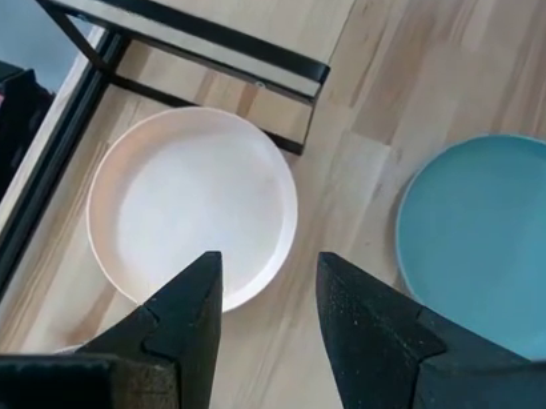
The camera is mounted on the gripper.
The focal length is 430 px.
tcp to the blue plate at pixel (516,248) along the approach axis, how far 23.7cm.
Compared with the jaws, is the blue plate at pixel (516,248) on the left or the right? Right.
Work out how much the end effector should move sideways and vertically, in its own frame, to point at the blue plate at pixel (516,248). Right by 23.2cm, down by 11.3cm.
